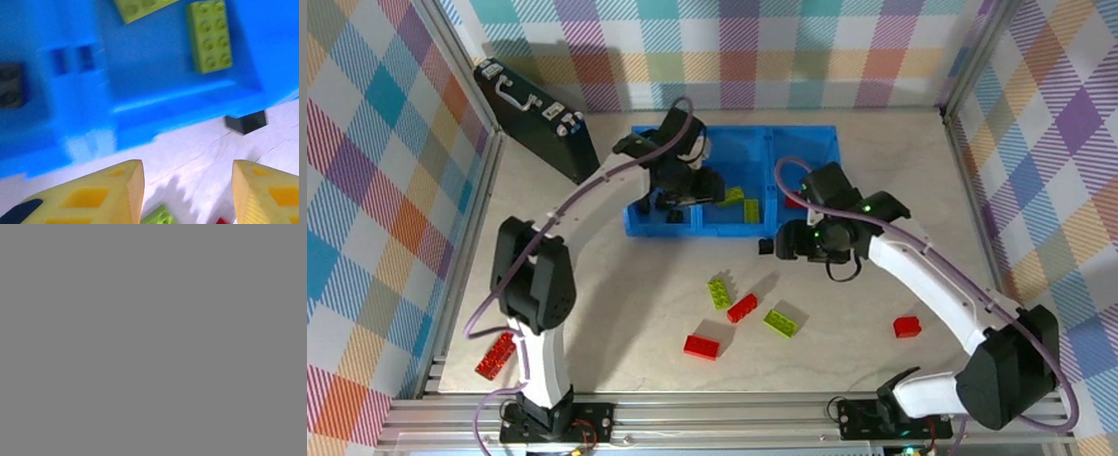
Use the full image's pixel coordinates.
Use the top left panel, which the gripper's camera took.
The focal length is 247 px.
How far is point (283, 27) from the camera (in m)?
0.18
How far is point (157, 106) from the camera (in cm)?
20.9
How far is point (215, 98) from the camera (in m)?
0.21
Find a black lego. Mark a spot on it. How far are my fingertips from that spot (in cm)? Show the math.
Where the fingertips would meet: at (187, 173), depth ≈ 9.3 cm
Black lego: at (4, 84), depth ≈ 16.2 cm
Forward = object depth − fingertip depth = 16.2 − 9.3 = 6.9 cm
Right of the fingertips ≈ -12.2 cm
Down from the fingertips ≈ -3.2 cm
Straight-line distance = √(forward² + right² + down²) = √(6.9² + (-12.2)² + (-3.2)²) = 14.4 cm
